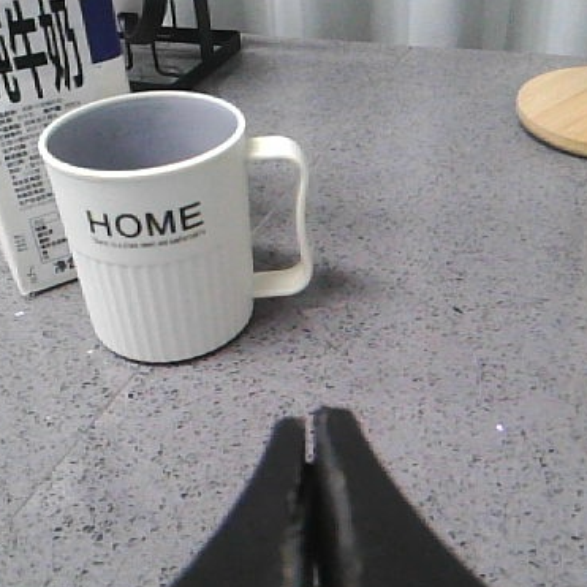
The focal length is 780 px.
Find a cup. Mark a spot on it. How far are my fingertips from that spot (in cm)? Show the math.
Where the fingertips would meet: at (320, 472), depth ≈ 11.7 cm
Cup: at (187, 296), depth ≈ 32.3 cm
Ahead = object depth - fingertip depth = 32.3 - 11.7 = 20.6 cm
Right of the fingertips ≈ -5.0 cm
Down from the fingertips ≈ -1.6 cm
Distance = √(ahead² + right² + down²) = √(20.6² + (-5.0)² + (-1.6)²) = 21.3 cm
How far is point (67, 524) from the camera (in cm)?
27.5
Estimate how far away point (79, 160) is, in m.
0.338
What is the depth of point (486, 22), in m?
0.687
